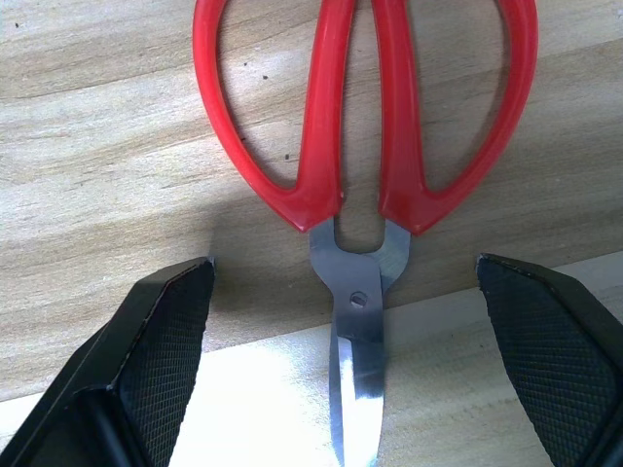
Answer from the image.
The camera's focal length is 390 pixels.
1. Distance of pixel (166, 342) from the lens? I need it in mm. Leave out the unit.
72
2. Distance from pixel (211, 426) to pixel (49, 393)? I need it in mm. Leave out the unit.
61
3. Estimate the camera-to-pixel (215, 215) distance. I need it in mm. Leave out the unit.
106
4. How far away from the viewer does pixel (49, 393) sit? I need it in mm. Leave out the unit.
57
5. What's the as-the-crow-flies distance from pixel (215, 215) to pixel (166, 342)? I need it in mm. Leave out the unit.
43
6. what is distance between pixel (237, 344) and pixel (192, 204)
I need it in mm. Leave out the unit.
41
